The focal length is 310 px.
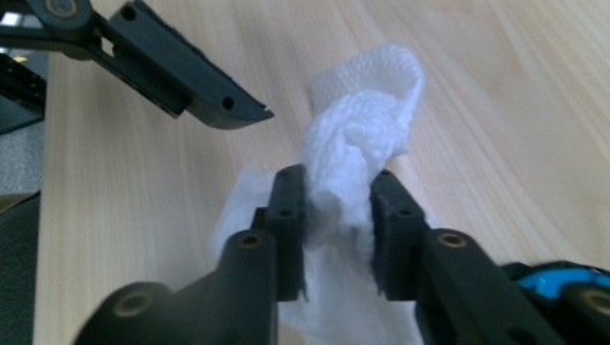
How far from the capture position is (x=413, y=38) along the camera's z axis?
0.169 meters

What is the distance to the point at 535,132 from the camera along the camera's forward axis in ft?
0.461

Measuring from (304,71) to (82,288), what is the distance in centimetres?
15.6

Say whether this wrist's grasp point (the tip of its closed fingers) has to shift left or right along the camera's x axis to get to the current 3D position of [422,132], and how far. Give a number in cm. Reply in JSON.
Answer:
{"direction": "right", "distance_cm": 4.7}

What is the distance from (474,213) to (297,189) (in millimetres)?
88

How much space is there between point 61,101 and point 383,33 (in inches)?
7.90

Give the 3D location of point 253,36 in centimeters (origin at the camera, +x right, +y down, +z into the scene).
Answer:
(-3.0, -8.2, 18.8)

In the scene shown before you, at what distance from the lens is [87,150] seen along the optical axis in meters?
0.178

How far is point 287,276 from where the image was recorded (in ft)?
0.243

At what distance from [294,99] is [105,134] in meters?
0.111

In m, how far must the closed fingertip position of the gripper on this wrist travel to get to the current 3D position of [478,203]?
0.070

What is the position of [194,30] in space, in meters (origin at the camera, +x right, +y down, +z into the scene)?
(-0.069, -0.090, 0.197)

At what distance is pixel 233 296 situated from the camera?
53 mm

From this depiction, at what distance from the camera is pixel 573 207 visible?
127 mm

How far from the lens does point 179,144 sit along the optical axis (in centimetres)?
16.9

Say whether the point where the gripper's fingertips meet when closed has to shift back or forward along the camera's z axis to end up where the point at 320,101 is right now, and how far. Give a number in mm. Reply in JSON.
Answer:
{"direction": "forward", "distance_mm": 49}

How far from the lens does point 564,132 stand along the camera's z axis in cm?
13.9

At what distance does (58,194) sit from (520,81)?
247 millimetres

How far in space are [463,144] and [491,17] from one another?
0.078 meters

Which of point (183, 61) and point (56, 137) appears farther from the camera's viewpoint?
point (56, 137)

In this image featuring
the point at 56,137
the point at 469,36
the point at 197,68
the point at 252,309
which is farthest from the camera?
the point at 56,137

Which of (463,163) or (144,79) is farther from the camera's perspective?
(463,163)

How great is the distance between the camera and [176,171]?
6.41 inches

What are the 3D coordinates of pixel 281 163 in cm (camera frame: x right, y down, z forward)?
(-1.1, -0.4, 15.5)

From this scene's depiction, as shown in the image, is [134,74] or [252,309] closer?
[252,309]

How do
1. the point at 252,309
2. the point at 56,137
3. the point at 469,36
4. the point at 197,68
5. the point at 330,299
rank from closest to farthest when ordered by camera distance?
the point at 252,309 < the point at 197,68 < the point at 330,299 < the point at 469,36 < the point at 56,137

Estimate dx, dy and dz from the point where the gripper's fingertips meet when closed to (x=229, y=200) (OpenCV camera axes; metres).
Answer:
(-0.045, 0.007, 0.040)
